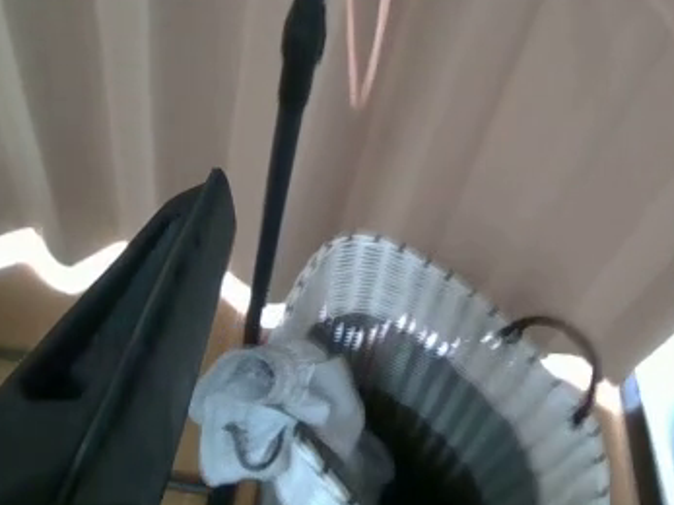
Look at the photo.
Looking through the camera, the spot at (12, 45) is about 33 in away.
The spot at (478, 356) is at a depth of 32 in.
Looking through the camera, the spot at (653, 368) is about 46 in away.
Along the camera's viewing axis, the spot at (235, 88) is 34 in out.
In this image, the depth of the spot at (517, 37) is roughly 31 in.
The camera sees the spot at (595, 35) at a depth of 31 in.
